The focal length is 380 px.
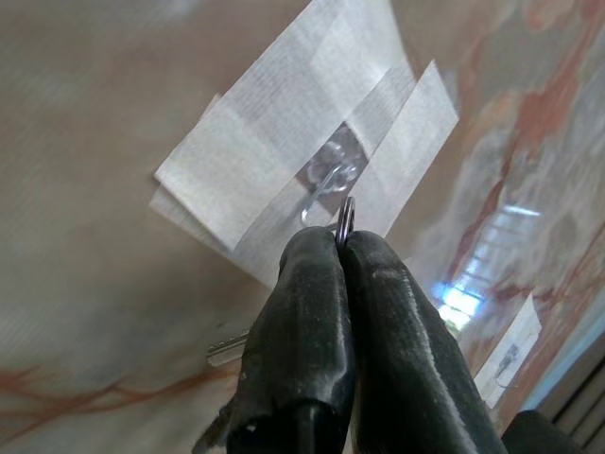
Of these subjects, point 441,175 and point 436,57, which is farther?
point 441,175

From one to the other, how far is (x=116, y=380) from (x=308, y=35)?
115mm

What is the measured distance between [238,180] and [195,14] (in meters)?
0.043

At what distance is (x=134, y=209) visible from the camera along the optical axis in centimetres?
9.6

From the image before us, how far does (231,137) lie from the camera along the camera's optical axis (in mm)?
104

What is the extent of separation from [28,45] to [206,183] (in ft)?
0.156

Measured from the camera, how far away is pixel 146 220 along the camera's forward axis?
0.099 metres

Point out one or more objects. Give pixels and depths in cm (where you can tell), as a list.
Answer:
- thin key ring (345, 217)
- hook (325, 180): 13.0 cm

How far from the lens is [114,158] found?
89 millimetres

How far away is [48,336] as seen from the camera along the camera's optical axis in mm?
95

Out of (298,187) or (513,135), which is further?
(513,135)

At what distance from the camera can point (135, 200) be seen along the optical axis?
0.314 feet

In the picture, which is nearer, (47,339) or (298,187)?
(47,339)

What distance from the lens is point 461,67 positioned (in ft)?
0.497

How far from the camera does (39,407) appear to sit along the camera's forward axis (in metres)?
0.101

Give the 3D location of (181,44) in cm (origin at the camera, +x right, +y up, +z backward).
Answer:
(-2.7, 4.2, -8.9)

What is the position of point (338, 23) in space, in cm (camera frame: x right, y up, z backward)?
(1.2, 5.9, -11.1)

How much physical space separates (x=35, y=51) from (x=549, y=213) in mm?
324
